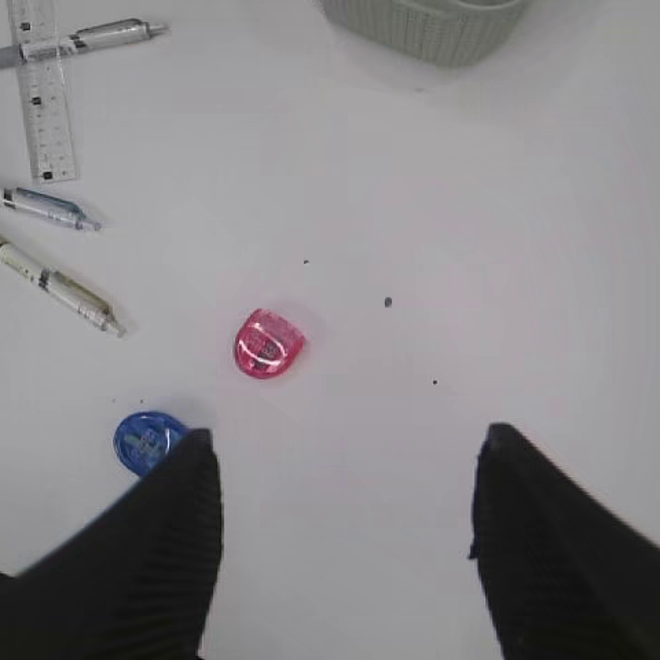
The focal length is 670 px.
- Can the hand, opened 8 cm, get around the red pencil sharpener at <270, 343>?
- Yes.
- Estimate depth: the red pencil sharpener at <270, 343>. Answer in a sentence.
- From where the picture was taken, the red pencil sharpener at <270, 343> is about 40.5 cm away.
